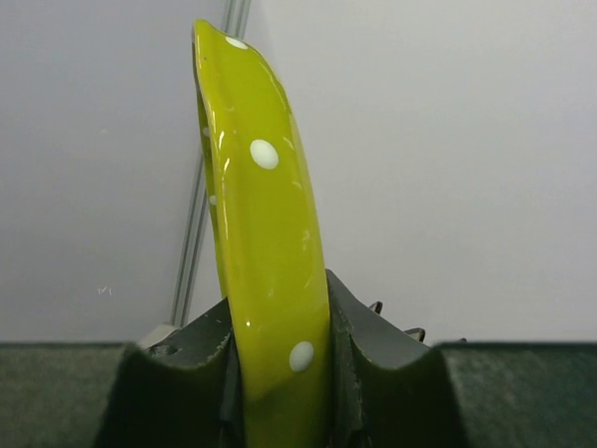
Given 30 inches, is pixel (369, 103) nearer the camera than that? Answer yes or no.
yes
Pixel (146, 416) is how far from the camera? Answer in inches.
1.7 inches
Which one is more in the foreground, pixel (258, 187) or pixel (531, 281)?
pixel (258, 187)
